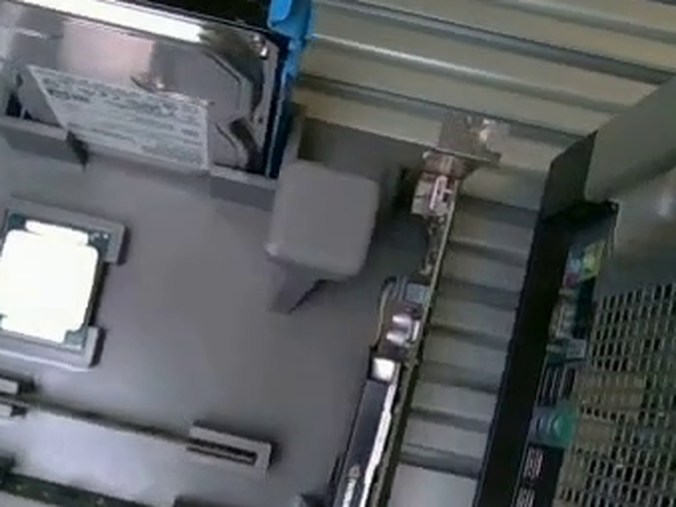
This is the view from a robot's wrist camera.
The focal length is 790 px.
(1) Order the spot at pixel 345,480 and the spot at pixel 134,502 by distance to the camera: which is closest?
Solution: the spot at pixel 345,480
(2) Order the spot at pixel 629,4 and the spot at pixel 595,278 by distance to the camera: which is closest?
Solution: the spot at pixel 595,278
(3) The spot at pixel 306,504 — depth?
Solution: approximately 327 millimetres
